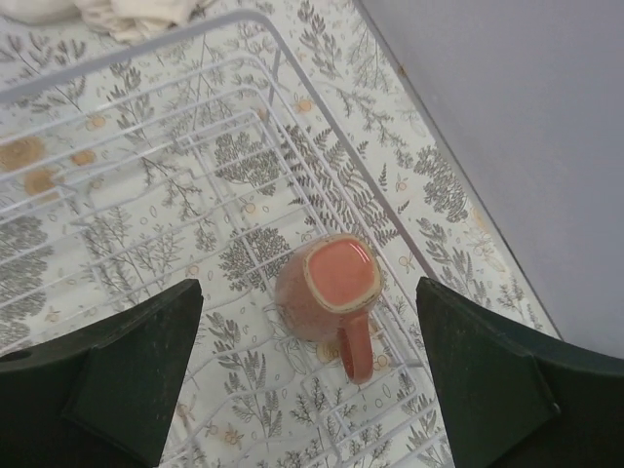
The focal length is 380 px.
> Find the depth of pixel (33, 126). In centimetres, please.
Roughly 34.3 centimetres.
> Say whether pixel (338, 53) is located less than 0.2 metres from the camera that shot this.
No
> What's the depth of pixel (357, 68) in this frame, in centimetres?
Estimated at 40.2 centimetres.
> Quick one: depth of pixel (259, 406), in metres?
The depth is 0.291 metres.
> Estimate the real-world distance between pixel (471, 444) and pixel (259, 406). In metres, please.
Looks like 0.221 metres.
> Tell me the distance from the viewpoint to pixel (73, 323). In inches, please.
I'd estimate 11.6 inches.
